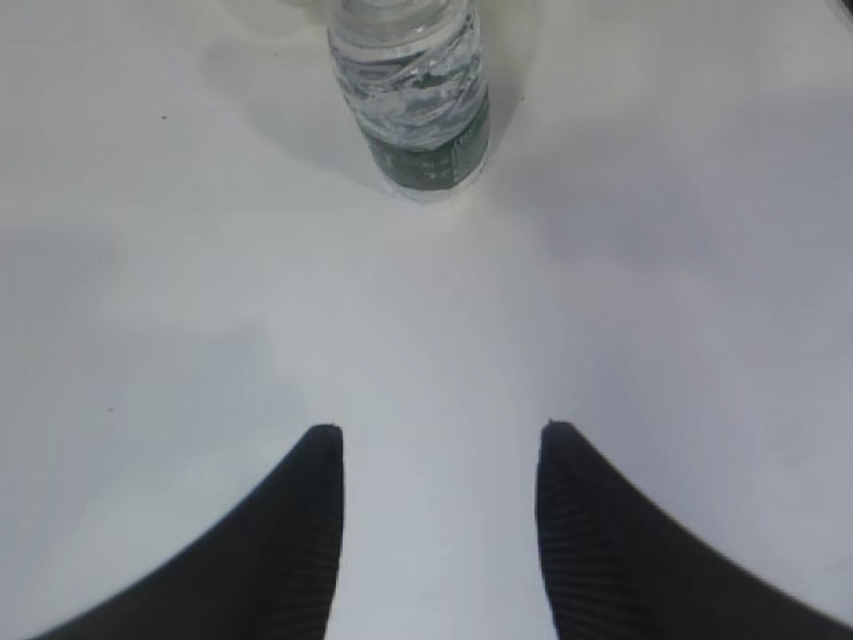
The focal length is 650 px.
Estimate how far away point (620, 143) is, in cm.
34.1
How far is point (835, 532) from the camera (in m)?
0.30
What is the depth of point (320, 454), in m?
0.10
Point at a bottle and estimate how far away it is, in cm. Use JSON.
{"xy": [407, 56], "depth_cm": 21.7}
